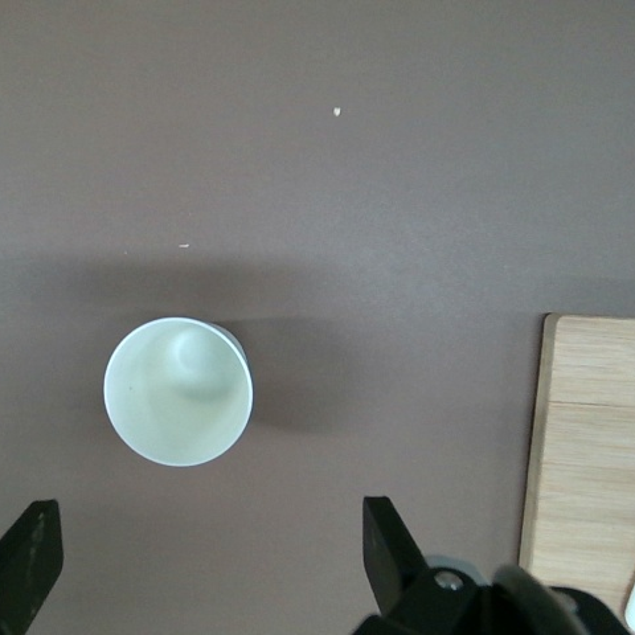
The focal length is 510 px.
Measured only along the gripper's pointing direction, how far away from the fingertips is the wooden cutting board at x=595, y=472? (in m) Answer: 0.135 meters
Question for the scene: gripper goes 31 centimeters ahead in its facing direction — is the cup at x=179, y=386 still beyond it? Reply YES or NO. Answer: NO
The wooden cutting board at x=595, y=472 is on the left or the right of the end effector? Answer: right
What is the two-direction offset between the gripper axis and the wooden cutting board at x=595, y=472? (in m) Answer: 0.223 meters right / 0.049 meters down
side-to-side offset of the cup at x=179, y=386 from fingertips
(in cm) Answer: 3.1 centimeters left
